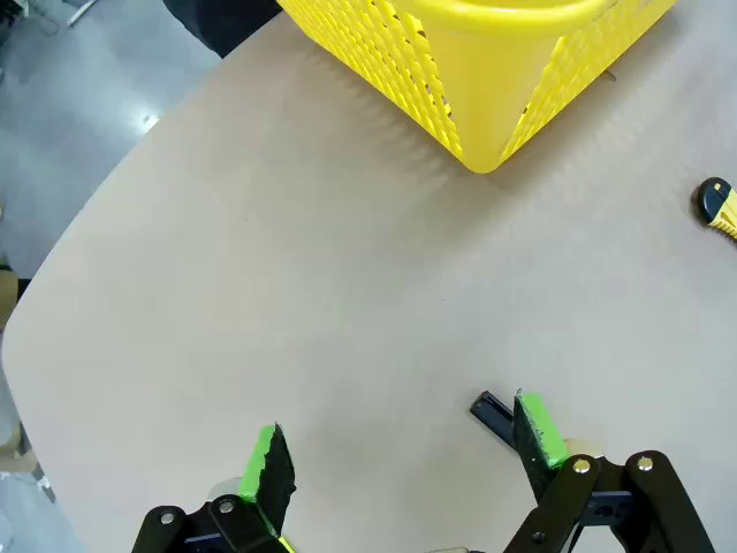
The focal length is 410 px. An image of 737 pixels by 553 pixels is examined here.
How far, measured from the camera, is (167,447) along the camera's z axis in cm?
27.1

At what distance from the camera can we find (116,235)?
30.0 centimetres

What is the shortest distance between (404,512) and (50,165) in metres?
2.167

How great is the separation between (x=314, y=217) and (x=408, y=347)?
4.11 inches

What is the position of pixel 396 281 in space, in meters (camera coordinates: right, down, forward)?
(0.014, -0.008, 0.256)

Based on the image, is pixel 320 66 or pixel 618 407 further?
pixel 320 66

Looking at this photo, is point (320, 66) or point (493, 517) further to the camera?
point (320, 66)

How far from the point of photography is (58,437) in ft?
0.962

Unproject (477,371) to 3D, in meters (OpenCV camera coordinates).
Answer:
(0.062, 0.046, 0.242)

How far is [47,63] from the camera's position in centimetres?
161.9

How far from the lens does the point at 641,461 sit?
8.3 centimetres

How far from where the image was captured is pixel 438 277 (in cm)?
25.2

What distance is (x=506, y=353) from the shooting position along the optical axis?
0.240 m

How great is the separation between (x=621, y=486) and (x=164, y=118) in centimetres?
38.5

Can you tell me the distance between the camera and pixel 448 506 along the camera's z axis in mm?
235

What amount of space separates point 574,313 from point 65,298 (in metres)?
0.408

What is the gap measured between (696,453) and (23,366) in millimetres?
584

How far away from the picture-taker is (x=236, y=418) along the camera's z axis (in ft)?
0.867

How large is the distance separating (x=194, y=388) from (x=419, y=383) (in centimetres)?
15.8

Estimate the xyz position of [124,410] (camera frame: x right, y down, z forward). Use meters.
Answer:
(-0.197, 0.092, 0.281)
